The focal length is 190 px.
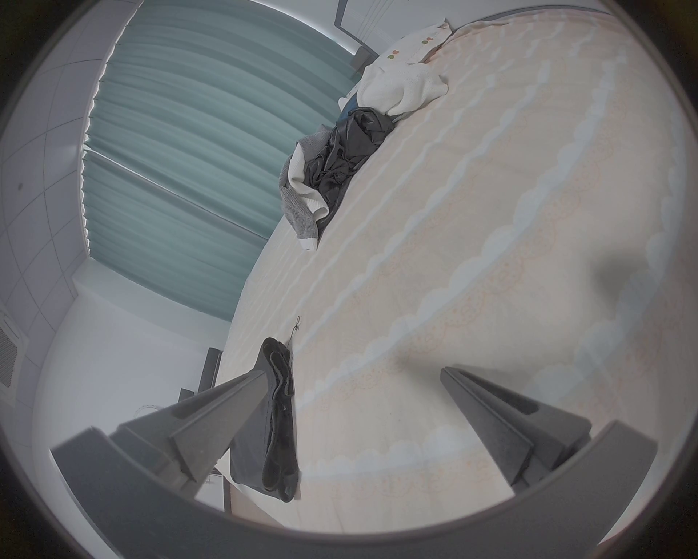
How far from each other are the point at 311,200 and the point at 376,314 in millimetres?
267

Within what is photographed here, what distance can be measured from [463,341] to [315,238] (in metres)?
0.310

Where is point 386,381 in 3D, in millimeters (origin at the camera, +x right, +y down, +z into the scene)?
(26, 71, 121)

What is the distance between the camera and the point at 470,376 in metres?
0.072

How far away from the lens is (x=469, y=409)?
0.060m

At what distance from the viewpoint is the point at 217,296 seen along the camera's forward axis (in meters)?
2.152

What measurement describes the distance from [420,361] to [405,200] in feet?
0.515

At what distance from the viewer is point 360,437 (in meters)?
0.112

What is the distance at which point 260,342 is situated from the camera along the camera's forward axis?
0.421 meters

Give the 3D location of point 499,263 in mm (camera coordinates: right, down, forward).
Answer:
(87, -9, 91)

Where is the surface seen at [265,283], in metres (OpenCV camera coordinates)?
(-0.311, 0.013, 0.667)

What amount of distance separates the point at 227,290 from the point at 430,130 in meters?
2.551

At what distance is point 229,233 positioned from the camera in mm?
1647

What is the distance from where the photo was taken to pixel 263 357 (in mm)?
245

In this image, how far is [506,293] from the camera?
8.2cm

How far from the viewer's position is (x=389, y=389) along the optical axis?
11.6 centimetres

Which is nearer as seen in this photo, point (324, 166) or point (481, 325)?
point (481, 325)

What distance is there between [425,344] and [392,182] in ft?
0.656

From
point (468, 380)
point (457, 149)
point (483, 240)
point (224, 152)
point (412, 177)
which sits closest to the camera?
point (468, 380)

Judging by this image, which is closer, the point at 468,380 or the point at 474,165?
the point at 468,380

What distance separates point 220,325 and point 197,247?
1248mm

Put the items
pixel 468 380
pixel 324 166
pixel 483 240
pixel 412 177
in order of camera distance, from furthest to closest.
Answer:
pixel 324 166 > pixel 412 177 > pixel 483 240 > pixel 468 380
